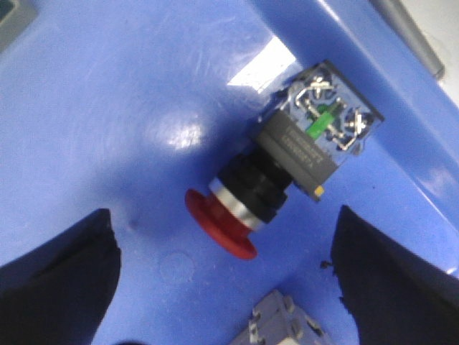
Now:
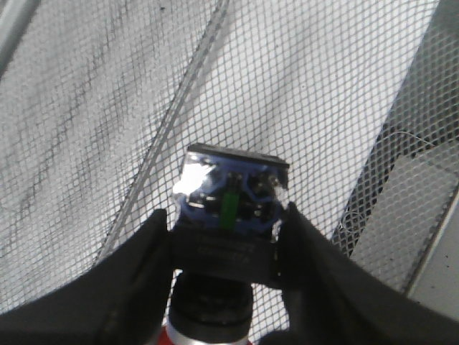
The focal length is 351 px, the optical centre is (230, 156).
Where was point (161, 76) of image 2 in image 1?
out of view
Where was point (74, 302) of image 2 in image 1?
on the gripper
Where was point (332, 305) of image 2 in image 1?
on the gripper
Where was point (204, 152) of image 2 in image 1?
moved
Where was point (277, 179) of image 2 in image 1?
moved
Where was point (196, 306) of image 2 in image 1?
moved
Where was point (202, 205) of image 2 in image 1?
moved
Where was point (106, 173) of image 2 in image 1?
out of view
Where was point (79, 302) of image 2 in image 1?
on the gripper
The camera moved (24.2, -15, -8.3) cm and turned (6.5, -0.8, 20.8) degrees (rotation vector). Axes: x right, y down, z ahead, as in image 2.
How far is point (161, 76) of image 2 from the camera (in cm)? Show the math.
Match in image 1: out of view, so can't triangulate
Estimated depth ≈ 24.6 cm
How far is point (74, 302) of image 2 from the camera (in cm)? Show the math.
Match in image 1: it moves with the camera, so can't triangulate
Estimated depth ≈ 6.6 cm
